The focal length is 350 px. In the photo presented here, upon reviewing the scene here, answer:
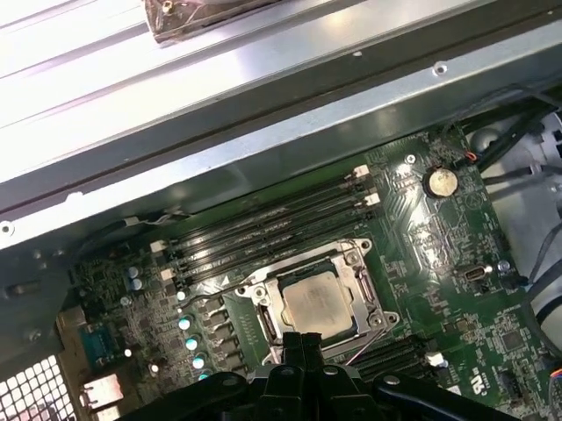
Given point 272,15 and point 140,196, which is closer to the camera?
point 140,196

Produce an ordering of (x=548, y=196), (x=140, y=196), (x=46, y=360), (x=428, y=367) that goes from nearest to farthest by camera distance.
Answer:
(x=140, y=196), (x=46, y=360), (x=428, y=367), (x=548, y=196)

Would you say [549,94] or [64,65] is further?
[64,65]

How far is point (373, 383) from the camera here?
10.8 centimetres

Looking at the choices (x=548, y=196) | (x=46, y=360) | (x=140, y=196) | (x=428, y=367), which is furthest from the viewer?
(x=548, y=196)

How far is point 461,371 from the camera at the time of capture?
0.804 ft

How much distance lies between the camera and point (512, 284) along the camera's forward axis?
0.237 meters

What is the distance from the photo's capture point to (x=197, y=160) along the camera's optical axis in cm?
10.3

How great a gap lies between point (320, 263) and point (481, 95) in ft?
0.478

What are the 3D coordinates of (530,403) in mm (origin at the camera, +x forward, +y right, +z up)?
(243, 178, -133)

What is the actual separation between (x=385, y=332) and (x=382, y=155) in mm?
126

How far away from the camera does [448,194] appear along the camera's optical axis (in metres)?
0.243

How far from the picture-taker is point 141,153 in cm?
10.3

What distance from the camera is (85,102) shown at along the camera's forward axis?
280 millimetres

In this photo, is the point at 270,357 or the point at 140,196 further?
the point at 270,357

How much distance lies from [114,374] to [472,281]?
25.0 cm

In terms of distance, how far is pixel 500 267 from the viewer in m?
0.246

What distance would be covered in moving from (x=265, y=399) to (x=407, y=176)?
0.653 ft

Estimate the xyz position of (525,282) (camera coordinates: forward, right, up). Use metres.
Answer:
(0.222, 0.159, -0.044)

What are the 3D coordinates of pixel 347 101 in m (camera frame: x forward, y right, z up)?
(0.103, 0.020, 0.034)

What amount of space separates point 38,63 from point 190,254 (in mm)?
204

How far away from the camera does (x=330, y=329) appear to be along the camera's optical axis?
9.44 inches

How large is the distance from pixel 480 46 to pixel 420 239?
166 mm
